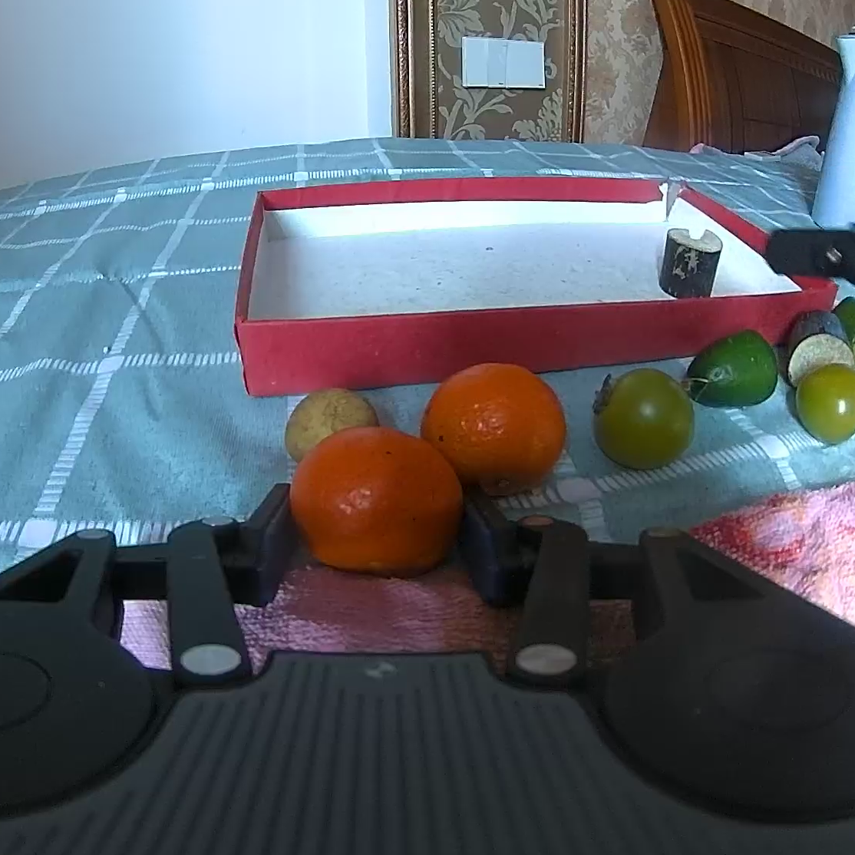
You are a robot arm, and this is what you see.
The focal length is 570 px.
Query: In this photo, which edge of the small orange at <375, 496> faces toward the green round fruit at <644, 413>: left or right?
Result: right
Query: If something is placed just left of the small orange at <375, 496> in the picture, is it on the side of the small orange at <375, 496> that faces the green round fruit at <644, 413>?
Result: no
